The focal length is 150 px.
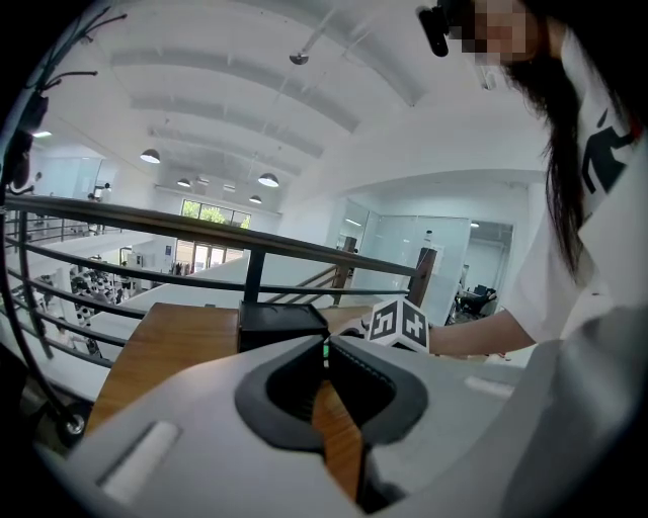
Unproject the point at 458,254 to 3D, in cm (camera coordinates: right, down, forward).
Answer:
(270.1, -11.7, 254.7)

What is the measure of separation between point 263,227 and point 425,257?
551.5cm

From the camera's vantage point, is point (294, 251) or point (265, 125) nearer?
point (294, 251)

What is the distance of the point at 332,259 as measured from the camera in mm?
752

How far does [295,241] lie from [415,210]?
3712mm

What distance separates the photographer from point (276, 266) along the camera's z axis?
7.007 ft

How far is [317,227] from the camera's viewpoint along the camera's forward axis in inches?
149.37

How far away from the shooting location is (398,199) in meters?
3.680

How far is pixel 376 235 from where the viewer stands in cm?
432.6

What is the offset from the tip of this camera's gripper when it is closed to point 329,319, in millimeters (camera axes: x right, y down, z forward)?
(9, 199, 516)

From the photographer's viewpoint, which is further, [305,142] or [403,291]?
[305,142]

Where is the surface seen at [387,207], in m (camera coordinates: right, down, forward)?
(1.710, -1.456, 3.958)

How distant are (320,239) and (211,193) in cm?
432.3

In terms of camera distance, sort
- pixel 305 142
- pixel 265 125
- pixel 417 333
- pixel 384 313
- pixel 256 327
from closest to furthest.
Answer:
pixel 417 333
pixel 384 313
pixel 256 327
pixel 265 125
pixel 305 142

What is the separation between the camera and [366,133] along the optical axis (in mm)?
2378

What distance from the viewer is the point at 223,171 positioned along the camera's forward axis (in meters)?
4.201

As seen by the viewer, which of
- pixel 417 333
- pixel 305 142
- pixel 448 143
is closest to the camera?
pixel 417 333

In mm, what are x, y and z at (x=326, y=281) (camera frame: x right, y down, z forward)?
(15, 377, 2628)

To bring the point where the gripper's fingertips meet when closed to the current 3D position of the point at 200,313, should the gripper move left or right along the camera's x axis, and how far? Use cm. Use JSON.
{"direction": "left", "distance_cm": 40.7}

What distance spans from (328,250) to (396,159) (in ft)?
6.759

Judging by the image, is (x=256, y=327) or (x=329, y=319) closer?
(x=256, y=327)

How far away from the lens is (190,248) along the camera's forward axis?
406.2 cm

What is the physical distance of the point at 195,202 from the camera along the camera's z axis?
13.863ft

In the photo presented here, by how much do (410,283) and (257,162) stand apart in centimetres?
519.1

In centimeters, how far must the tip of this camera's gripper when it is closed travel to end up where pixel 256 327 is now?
30.3

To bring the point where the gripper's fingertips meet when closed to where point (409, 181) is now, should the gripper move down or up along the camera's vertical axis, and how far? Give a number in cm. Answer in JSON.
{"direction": "up", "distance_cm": 113.4}

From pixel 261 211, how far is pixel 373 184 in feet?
14.912
